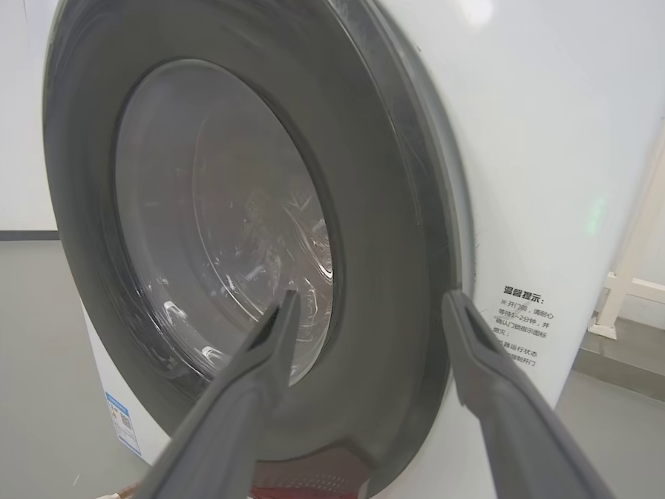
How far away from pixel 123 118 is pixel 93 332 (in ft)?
1.15

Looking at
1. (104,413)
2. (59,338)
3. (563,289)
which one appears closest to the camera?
(563,289)

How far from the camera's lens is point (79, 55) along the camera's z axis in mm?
332

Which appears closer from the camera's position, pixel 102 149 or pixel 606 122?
pixel 606 122

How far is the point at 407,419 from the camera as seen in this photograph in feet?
0.72

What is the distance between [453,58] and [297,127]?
0.320ft

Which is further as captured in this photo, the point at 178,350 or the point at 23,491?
the point at 23,491

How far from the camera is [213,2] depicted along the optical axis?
23.1 centimetres

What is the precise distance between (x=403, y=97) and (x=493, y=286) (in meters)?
0.12

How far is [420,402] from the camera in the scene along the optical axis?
212 millimetres

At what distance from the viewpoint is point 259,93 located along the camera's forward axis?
0.25 meters

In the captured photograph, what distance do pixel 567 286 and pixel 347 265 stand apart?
128 millimetres

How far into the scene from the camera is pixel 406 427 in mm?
222

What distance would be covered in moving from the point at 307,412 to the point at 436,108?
0.24 m

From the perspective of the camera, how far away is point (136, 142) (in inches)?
15.06

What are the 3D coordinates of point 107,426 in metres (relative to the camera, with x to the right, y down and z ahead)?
(-0.450, 0.353, 0.727)

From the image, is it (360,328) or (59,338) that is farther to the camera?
(59,338)

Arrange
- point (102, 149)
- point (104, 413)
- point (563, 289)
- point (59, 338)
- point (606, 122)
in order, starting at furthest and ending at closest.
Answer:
point (59, 338)
point (104, 413)
point (102, 149)
point (563, 289)
point (606, 122)

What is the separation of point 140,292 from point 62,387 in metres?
0.61

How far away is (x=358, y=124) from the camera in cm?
19.4

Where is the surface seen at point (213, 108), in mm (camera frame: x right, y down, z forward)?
(-101, -119, 323)

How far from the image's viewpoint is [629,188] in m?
0.17

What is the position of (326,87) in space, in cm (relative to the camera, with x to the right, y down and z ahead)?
(-0.4, -8.6, 20.0)
